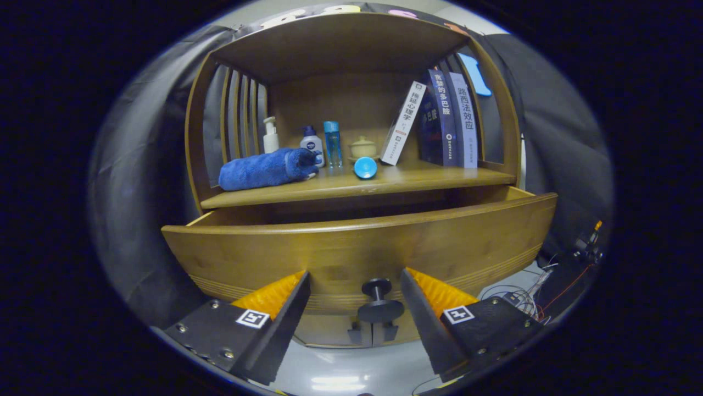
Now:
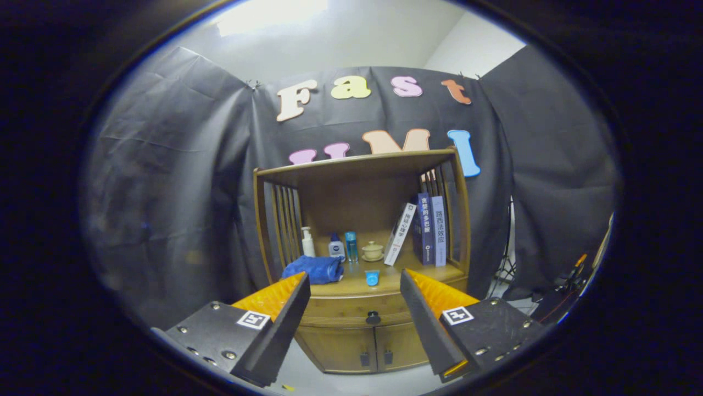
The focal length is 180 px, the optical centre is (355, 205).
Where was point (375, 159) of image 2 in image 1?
[373, 17]
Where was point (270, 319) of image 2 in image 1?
on the gripper
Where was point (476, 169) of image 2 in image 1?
[487, 91]
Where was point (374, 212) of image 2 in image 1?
[366, 107]
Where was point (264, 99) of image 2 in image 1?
[245, 32]
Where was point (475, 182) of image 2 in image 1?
[487, 102]
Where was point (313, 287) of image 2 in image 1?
[260, 190]
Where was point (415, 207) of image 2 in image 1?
[425, 86]
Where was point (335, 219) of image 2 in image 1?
[313, 115]
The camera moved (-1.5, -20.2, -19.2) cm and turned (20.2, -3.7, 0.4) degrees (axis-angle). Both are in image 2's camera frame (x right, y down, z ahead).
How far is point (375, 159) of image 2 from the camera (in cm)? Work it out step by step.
Same point in image 1: (373, 17)
Lens distortion: too large to triangulate
Depth by eye ≈ 44.8 cm
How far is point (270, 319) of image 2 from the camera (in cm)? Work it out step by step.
Same point in image 1: it moves with the camera, so can't triangulate
Depth by eye ≈ 6.6 cm
